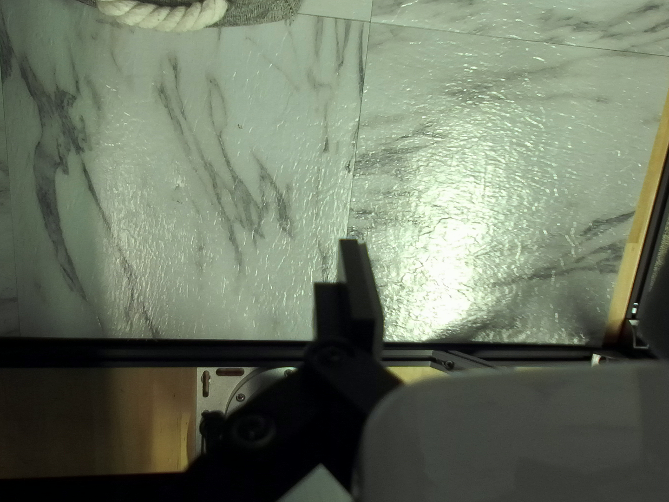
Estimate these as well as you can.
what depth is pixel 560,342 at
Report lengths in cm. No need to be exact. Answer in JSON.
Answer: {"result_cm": 59}
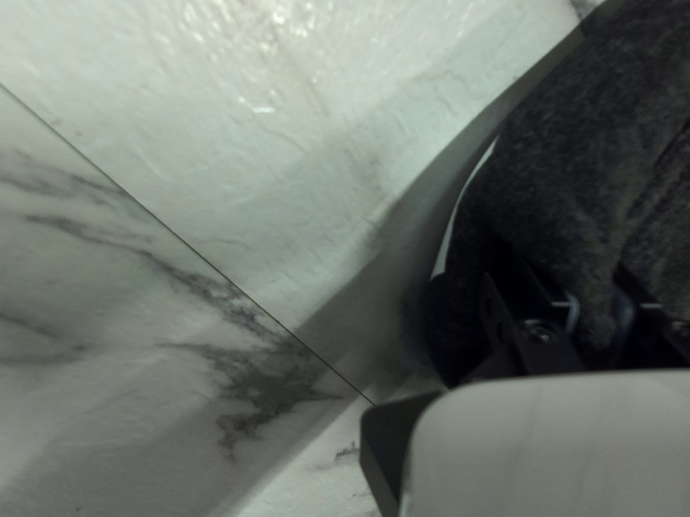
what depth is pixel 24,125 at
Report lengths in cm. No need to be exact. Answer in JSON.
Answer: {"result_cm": 9}
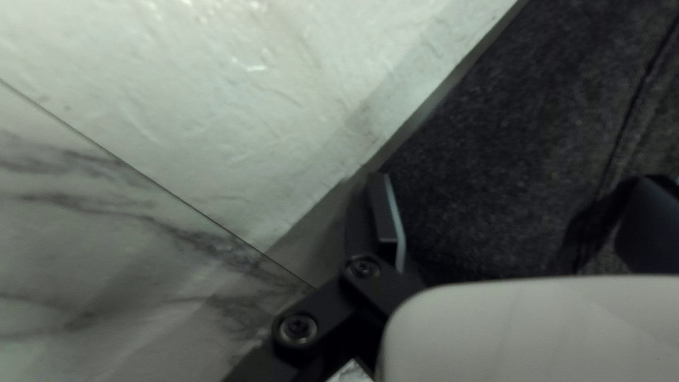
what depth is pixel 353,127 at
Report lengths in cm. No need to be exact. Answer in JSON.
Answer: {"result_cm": 14}
